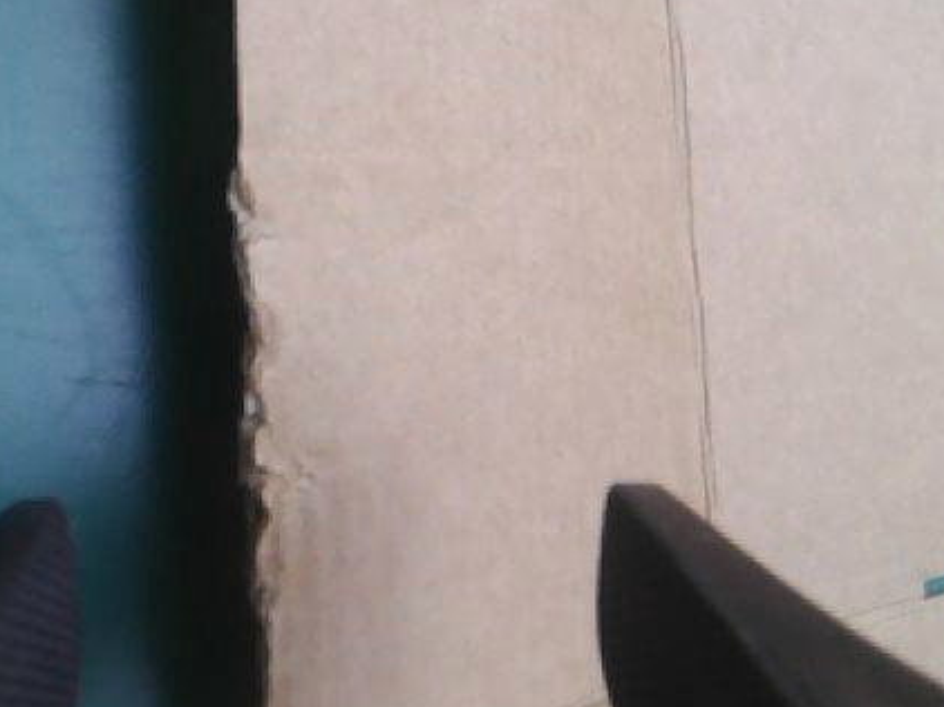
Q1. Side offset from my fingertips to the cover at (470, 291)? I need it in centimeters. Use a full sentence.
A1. With respect to the gripper tips, the lateral displacement of the cover at (470, 291) is 2.0 centimeters to the right.

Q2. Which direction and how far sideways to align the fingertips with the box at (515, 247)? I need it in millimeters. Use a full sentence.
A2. The arm's lateral step to align the jaws with the box at (515, 247) is 28 millimeters to the right.

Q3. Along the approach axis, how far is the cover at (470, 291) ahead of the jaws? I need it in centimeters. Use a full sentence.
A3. Ignoring sideways offset, the cover at (470, 291) is ahead of the fingertips along the gripper's pointing direction by 5.2 centimeters.

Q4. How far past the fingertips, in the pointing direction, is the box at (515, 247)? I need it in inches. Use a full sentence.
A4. In the pointing direction, the distance still to close between the jaws and the box at (515, 247) is 2.3 inches.

